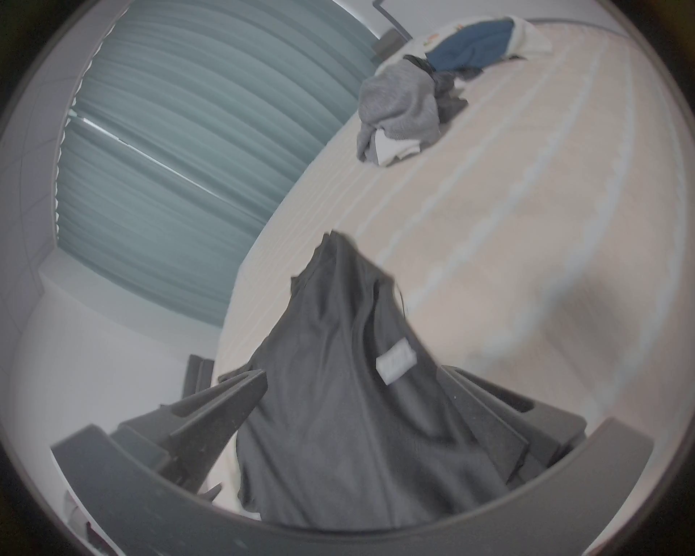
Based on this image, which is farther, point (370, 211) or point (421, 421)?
point (370, 211)

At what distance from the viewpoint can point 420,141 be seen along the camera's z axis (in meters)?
0.228

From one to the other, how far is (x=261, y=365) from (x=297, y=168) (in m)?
1.372

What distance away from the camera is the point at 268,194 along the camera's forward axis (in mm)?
1329

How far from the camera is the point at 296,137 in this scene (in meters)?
1.106

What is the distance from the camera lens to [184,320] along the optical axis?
6.067 feet

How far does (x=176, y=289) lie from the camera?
161.5 centimetres

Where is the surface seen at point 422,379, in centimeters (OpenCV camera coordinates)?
(5.7, 7.6, 12.5)

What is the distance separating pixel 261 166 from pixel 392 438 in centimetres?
156.7

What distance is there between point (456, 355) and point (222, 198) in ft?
5.525

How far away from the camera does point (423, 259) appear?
6.89 inches

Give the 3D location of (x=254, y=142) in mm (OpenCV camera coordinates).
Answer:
(-650, -953, 1050)

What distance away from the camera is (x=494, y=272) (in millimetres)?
120

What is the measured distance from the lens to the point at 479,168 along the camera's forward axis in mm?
158

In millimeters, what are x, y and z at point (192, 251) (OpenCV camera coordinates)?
(-1439, -248, 1428)

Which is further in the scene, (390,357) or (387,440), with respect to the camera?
(390,357)

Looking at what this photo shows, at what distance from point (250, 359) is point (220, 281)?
5.687ft

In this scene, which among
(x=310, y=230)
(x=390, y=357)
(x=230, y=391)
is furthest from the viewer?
(x=310, y=230)

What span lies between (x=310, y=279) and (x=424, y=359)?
0.208 meters

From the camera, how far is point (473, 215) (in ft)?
0.488

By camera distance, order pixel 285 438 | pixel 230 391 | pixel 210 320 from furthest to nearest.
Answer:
1. pixel 210 320
2. pixel 285 438
3. pixel 230 391

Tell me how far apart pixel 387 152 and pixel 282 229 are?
0.521 m

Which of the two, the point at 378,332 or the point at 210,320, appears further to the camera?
the point at 210,320
